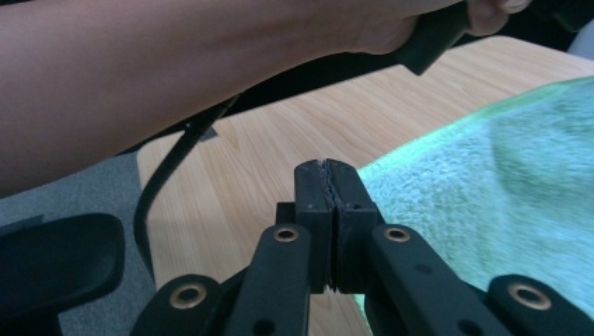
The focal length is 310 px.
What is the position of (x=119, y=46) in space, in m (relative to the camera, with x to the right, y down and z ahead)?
(-0.077, -0.053, 0.131)

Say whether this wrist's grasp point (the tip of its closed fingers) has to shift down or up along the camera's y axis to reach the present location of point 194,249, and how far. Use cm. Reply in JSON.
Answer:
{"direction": "down", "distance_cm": 5.8}

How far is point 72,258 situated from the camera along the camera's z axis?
24.8 cm

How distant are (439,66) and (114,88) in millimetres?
440

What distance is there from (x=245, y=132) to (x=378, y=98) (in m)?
0.174

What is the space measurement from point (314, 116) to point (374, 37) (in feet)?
0.701

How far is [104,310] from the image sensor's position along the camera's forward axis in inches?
34.39

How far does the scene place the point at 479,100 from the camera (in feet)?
1.209

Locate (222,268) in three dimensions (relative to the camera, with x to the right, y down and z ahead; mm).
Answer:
(-55, 74, 223)

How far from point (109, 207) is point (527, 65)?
134.5 centimetres

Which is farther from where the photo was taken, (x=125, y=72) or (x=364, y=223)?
(x=125, y=72)

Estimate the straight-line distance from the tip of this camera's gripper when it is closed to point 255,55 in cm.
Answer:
7.7

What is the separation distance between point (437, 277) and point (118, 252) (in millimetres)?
273

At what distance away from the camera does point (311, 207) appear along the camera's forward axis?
7.9 centimetres

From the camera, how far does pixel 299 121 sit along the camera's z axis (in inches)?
14.27

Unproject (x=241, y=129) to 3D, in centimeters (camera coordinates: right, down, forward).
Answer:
(-6.4, -4.5, 35.7)

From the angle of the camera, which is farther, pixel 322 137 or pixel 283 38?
pixel 322 137

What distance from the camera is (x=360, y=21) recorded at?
145mm

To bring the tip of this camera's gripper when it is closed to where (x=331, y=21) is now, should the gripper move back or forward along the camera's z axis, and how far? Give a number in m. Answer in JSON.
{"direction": "forward", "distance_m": 0.031}

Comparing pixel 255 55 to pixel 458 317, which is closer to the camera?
pixel 458 317

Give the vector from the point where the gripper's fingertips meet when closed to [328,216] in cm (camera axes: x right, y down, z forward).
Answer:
(-0.1, 0.6, -3.6)

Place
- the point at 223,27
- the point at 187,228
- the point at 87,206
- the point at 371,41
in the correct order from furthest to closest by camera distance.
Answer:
the point at 87,206, the point at 187,228, the point at 371,41, the point at 223,27

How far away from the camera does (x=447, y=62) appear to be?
0.455m

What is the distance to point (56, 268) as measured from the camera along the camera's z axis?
0.240 meters

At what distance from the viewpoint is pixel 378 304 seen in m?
0.069

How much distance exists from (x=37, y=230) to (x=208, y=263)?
0.172 m

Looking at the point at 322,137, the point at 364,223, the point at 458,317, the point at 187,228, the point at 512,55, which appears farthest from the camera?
the point at 512,55
